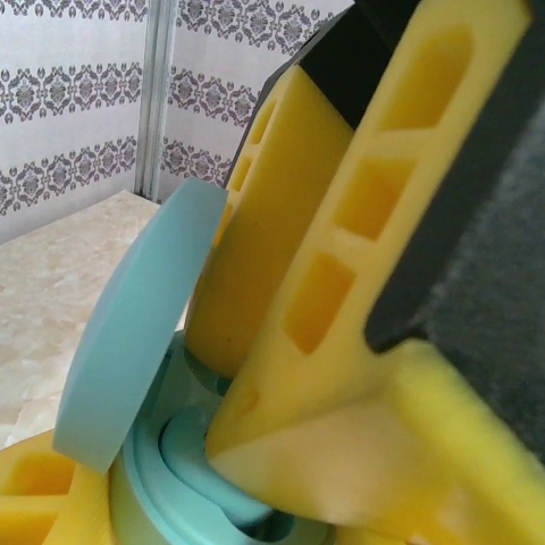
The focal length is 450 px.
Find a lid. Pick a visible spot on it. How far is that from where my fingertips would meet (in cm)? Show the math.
Where the fingertips would meet: pixel (226, 439), depth ≈ 9.4 cm
Lid: pixel (141, 305), depth ≈ 6.0 cm
Ahead = object depth - fingertip depth = 6.0 - 9.4 = -3.4 cm
Right of the fingertips ≈ -1.2 cm
Down from the fingertips ≈ -3.0 cm
Distance = sqrt(ahead^2 + right^2 + down^2) = sqrt((-3.4)^2 + (-1.2)^2 + (-3.0)^2) = 4.7 cm
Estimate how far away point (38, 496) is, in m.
0.066
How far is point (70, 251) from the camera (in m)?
0.682
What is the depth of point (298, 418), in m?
0.043
